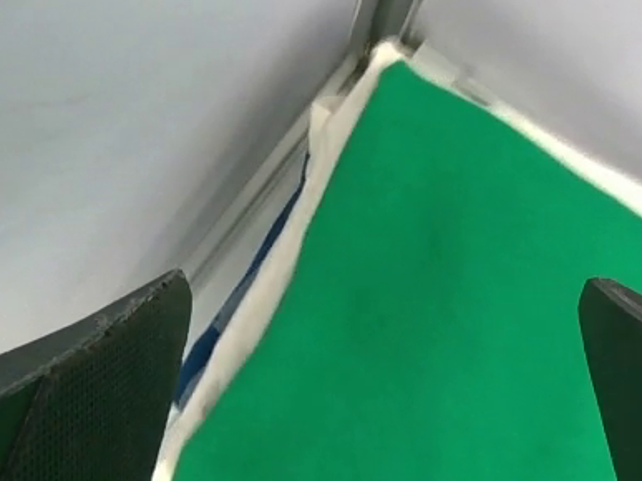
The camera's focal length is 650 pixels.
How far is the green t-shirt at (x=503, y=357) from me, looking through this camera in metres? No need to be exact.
0.27
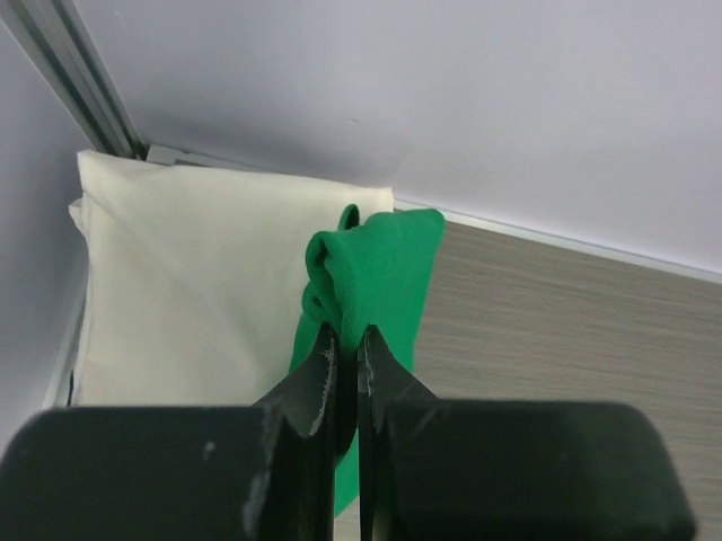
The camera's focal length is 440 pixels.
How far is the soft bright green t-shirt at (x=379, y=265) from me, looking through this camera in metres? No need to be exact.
0.17
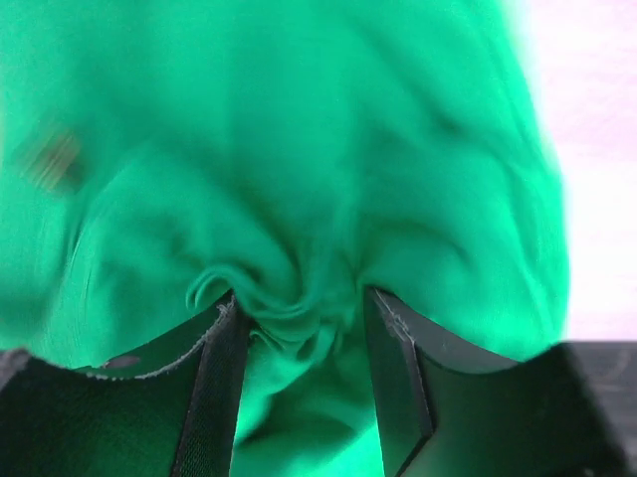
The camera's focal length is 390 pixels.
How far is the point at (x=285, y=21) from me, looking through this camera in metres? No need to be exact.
0.12
